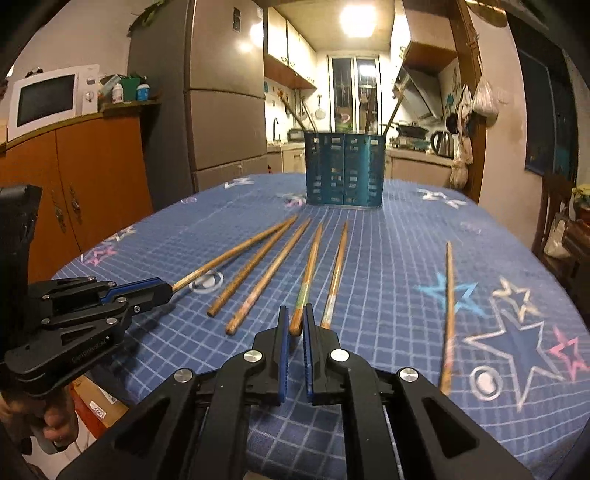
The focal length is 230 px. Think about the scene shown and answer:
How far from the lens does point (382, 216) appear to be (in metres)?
0.357

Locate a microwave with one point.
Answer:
[44, 97]

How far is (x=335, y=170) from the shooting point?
376 mm

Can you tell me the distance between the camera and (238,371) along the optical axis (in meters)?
0.070

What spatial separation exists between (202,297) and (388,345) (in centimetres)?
15.9

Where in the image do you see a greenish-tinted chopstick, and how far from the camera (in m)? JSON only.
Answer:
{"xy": [309, 273], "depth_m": 0.210}

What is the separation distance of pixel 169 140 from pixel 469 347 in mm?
1090

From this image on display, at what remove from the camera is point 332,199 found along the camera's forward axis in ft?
1.321

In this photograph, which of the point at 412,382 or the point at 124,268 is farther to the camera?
the point at 124,268

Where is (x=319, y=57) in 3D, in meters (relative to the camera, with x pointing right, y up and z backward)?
(0.380, 2.936, -2.496)

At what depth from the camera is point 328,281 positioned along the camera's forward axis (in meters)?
0.208

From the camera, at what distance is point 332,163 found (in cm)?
37.1

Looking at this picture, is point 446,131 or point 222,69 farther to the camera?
point 446,131

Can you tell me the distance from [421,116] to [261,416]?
276.4cm

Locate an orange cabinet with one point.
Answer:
(92, 177)

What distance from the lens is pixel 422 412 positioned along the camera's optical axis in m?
0.047

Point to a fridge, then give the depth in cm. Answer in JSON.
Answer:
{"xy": [225, 92], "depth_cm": 79.8}

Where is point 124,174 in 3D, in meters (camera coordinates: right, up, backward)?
(-0.688, 0.311, -0.694)

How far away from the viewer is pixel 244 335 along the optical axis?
0.152 meters

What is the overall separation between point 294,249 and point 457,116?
1457 mm

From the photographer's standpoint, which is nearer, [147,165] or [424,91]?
[147,165]
